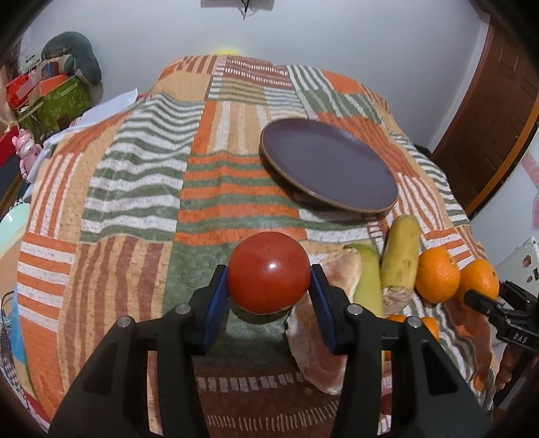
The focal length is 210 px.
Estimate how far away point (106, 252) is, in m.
0.134
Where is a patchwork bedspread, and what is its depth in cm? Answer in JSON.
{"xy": [148, 198], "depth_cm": 17.9}
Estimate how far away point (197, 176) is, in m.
0.206
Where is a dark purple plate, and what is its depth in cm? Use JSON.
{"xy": [317, 155], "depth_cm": 26.8}
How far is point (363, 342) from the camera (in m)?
0.055
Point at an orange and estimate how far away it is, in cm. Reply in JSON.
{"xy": [438, 277], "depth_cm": 14.7}
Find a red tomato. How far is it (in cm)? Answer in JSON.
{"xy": [268, 274], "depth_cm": 9.8}
